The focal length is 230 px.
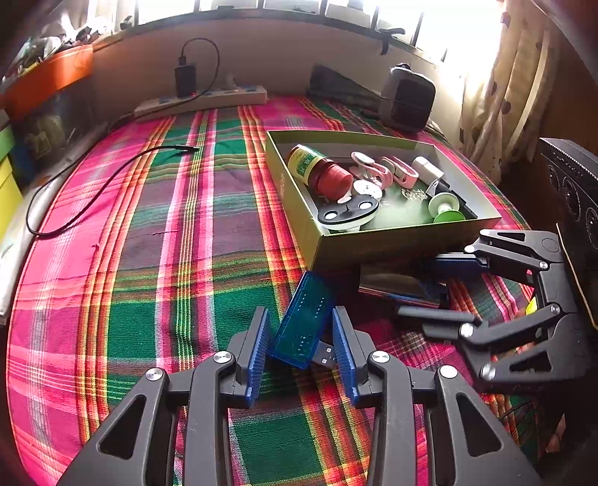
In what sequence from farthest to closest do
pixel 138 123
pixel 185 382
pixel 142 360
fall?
pixel 138 123 → pixel 142 360 → pixel 185 382

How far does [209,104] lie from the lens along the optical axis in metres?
0.331

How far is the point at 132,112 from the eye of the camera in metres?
0.295

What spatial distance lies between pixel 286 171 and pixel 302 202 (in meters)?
0.035

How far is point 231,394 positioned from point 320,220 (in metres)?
0.129

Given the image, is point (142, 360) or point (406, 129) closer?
point (142, 360)

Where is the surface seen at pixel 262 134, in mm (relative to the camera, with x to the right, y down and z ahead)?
(-47, -158, 271)

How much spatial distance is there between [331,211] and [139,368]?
0.547 ft

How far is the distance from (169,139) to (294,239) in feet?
0.789

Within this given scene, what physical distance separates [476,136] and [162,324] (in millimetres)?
767

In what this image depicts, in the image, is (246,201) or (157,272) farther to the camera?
(246,201)

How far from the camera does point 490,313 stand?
5.84 inches

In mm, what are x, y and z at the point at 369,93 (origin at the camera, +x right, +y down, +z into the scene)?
(166, -376, 425)

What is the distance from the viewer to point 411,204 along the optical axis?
0.707 ft

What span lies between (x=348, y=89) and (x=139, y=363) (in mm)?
592

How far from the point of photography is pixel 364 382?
0.227ft

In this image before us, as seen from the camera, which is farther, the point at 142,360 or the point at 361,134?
the point at 361,134

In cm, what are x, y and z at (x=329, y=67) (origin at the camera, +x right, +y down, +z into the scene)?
(7.4, -44.4, 41.2)

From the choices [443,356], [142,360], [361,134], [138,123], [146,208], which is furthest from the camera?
[138,123]

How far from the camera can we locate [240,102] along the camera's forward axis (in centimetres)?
34.8

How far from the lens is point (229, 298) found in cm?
13.2

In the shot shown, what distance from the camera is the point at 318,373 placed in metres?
0.112

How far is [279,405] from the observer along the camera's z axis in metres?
0.099
